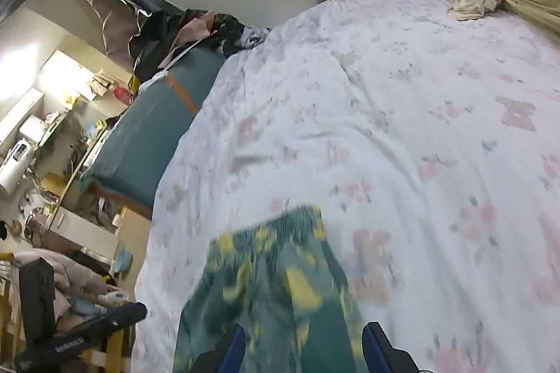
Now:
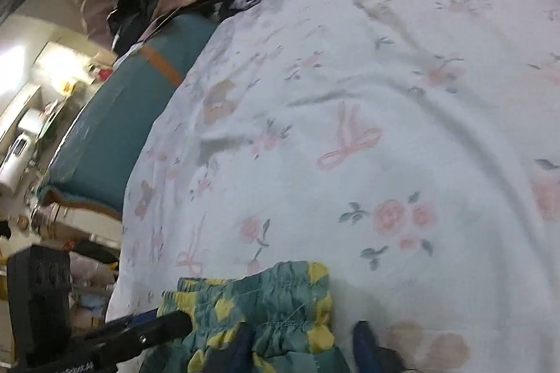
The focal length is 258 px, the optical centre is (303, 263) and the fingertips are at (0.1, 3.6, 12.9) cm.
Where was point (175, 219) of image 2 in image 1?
[212, 208]
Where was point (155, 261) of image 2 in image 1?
[194, 238]
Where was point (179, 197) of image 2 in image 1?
[215, 193]
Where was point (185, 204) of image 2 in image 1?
[221, 197]
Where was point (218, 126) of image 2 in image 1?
[248, 148]
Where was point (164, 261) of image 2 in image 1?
[204, 236]
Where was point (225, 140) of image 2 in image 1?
[253, 157]
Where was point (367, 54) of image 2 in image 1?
[345, 109]
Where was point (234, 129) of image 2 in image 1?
[260, 151]
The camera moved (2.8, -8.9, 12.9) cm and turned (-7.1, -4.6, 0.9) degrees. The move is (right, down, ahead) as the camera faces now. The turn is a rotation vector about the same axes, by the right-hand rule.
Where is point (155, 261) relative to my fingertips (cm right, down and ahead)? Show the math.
Match in image 1: (194, 238)
Lens distortion: too large to triangulate
Estimated depth ≈ 27.7 cm
Right of the camera ≈ -18.0 cm
Down from the camera ≈ -0.2 cm
From the fingertips = (right, down, depth) − fingertips = (-18.0, -0.2, 27.7) − (0.1, 3.6, 12.9) = (-18.1, -3.8, 14.8) cm
Between the fingers? no
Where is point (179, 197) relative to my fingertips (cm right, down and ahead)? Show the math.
Match in image 1: (215, 193)
Lens distortion: too large to triangulate
Estimated depth ≈ 27.7 cm
Right of the camera ≈ -14.9 cm
Down from the camera ≈ -7.9 cm
From the fingertips = (right, down, depth) − fingertips = (-14.9, -7.9, 27.7) − (0.1, 3.6, 12.9) = (-15.0, -11.5, 14.8) cm
Between the fingers? no
